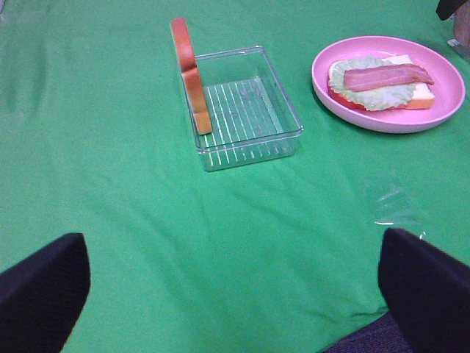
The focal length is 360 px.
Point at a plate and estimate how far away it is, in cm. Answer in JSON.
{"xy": [448, 88], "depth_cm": 53.0}
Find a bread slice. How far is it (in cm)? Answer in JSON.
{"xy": [423, 98], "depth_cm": 49.9}
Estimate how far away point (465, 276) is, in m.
0.086
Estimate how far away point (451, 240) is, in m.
0.390
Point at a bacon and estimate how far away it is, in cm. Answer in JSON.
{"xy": [360, 80], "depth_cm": 51.6}
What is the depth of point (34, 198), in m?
0.443
